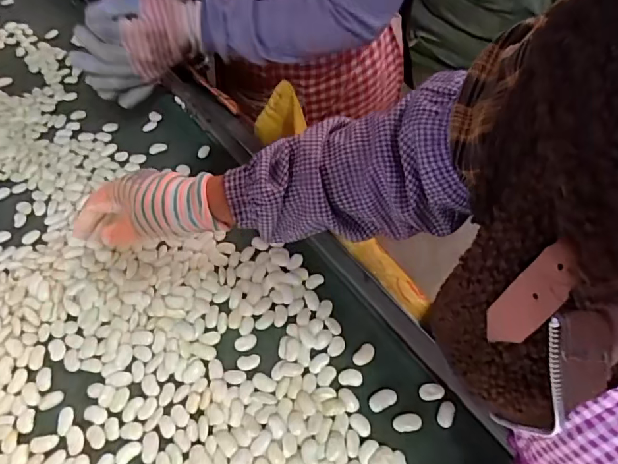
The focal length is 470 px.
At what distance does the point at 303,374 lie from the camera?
441 mm

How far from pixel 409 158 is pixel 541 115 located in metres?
0.195

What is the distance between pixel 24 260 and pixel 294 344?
1.063ft

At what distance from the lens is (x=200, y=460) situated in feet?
1.323

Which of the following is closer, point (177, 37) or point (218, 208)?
point (218, 208)

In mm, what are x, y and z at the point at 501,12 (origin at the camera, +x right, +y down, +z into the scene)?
(684, -778, 1681)

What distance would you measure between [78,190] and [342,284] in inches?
13.82

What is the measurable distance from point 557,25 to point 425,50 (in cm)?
199.4

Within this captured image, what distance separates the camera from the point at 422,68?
81.53 inches

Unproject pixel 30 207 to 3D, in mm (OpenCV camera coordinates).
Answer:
(-346, -31, 588)

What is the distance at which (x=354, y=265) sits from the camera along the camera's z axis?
478 millimetres

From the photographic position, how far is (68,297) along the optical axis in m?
0.497

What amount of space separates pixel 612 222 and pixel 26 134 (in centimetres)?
72.3

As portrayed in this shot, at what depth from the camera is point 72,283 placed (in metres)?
0.504

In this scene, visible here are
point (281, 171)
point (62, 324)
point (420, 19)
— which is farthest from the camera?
point (420, 19)

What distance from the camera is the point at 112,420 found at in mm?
430

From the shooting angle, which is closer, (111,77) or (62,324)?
(62,324)

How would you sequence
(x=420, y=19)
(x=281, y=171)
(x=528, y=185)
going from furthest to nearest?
1. (x=420, y=19)
2. (x=281, y=171)
3. (x=528, y=185)

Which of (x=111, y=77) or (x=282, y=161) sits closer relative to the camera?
(x=282, y=161)

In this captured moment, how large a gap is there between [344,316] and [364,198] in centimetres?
13.2

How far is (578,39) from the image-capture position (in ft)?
0.580

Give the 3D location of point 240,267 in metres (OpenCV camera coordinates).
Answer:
(-0.074, 0.038, 0.510)

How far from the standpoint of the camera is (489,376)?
26.1 cm
